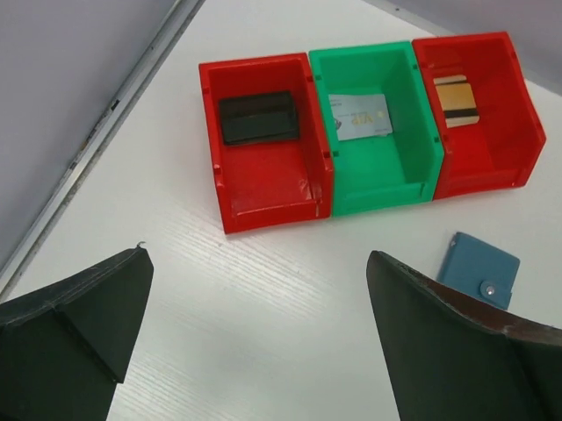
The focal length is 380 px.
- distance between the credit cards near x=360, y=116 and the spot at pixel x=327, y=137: 11.3 centimetres.
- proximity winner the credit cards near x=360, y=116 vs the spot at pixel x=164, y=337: The spot at pixel x=164, y=337.
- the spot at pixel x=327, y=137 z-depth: 39.8 centimetres.
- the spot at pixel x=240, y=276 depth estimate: 42.9 centimetres.
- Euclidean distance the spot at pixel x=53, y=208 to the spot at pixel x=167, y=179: 13.6 centimetres.
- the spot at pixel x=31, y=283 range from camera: 40.4 centimetres.
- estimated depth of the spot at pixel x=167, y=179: 44.8 centimetres.
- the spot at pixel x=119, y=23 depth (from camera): 43.7 centimetres.
